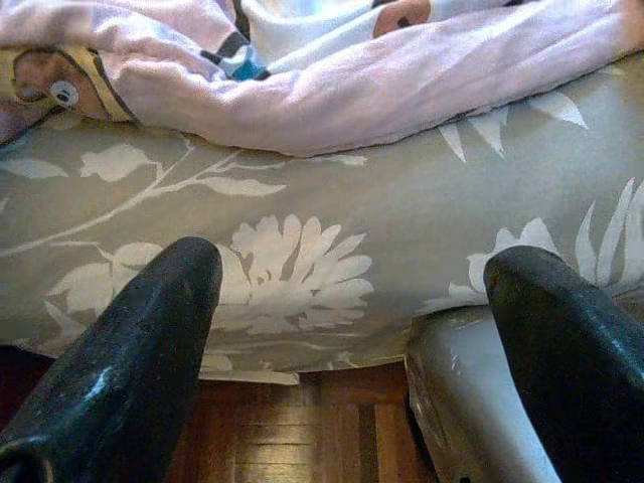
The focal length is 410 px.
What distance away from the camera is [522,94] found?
211 millimetres

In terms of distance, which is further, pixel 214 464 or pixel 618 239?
pixel 214 464

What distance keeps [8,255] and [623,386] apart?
0.294 metres

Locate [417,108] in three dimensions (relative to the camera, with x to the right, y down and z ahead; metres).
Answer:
(0.046, -0.064, 0.206)

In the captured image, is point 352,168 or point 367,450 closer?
point 352,168

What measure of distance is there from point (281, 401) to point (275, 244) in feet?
1.438

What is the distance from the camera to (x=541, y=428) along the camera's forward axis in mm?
78

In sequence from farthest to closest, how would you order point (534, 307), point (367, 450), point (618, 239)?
point (367, 450) → point (618, 239) → point (534, 307)

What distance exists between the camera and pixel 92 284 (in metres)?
0.241

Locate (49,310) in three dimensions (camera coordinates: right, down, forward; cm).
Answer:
(-17.2, 4.7, 25.3)

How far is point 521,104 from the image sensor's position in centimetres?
21.6

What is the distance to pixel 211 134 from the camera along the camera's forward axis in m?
0.207

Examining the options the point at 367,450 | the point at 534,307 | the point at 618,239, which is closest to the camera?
the point at 534,307

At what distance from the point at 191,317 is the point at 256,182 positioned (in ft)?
0.495

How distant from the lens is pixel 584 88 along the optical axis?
0.699ft

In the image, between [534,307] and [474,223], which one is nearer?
[534,307]

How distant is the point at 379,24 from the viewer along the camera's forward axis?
0.680 feet

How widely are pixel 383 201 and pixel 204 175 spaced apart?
0.099 metres

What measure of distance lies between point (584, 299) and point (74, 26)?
0.739 ft

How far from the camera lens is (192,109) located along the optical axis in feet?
0.643

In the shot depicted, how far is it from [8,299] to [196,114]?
17.4 centimetres

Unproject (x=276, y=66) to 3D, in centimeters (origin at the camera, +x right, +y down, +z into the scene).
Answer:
(-2.5, -8.5, 20.7)

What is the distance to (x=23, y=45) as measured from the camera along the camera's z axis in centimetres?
18.9
